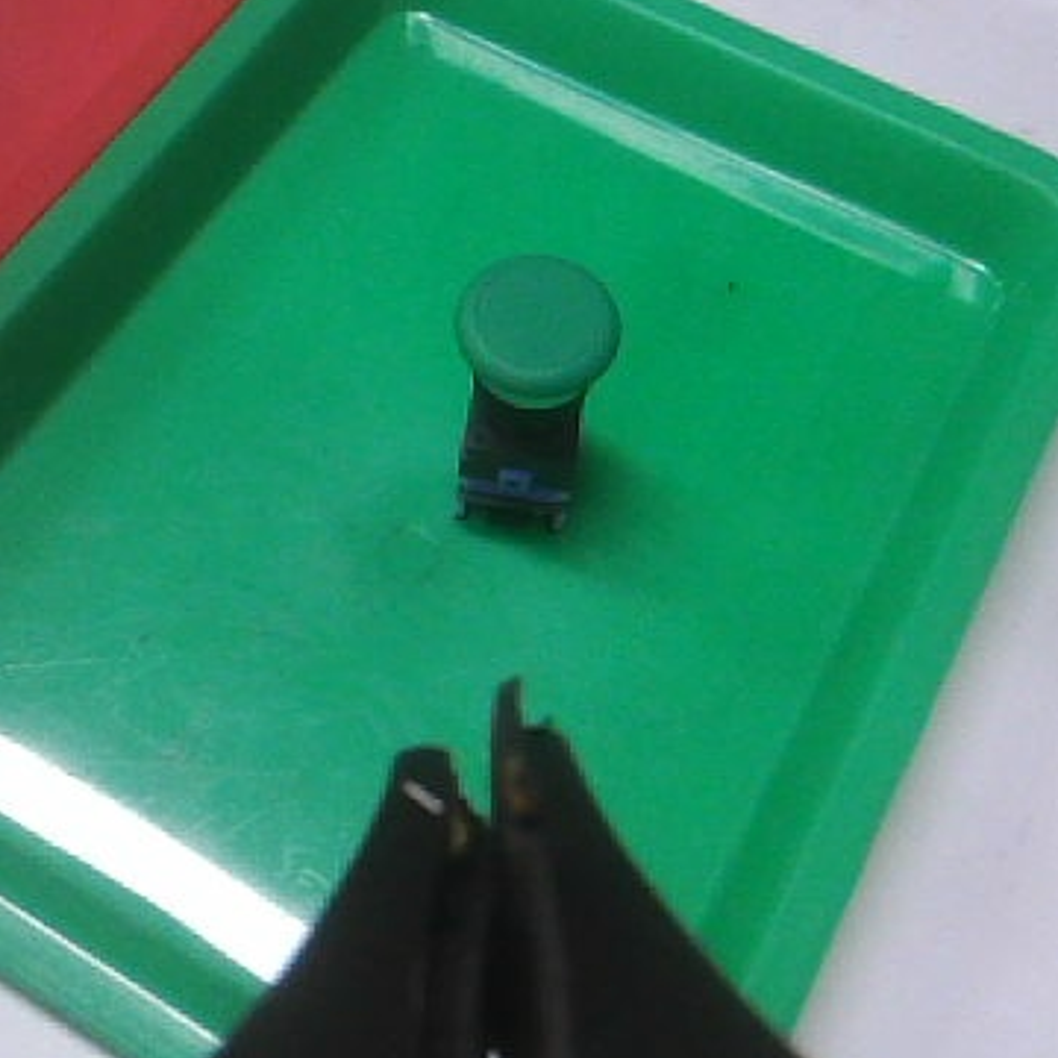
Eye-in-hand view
Question: How wide does the hand have to open to take the green button in millimetres? Digits only.
Answer: 36

